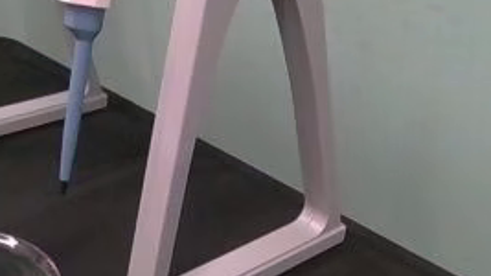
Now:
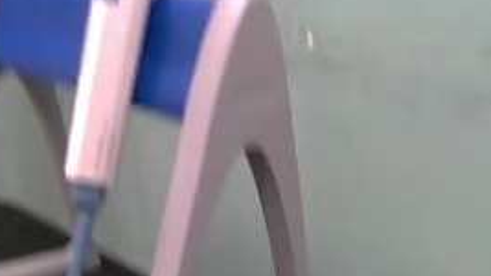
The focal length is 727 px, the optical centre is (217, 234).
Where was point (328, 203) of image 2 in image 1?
[351, 37]
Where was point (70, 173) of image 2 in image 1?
out of view
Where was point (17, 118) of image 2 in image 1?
out of view
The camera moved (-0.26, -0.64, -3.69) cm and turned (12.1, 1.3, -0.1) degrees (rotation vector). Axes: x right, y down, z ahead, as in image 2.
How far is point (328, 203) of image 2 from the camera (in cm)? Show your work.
Same point in image 1: (351, 37)
Lens distortion: small
Corrected for the turn = (351, 37) rotated by (-12.1, -1.3, 0.1) degrees = (330, 196)
Shift in y = 196 - 203 = -7 px, too small to triangulate
Depth ≈ 85.0 cm
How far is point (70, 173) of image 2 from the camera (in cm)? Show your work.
Same point in image 1: out of view, so can't triangulate
Depth ≈ 41.8 cm
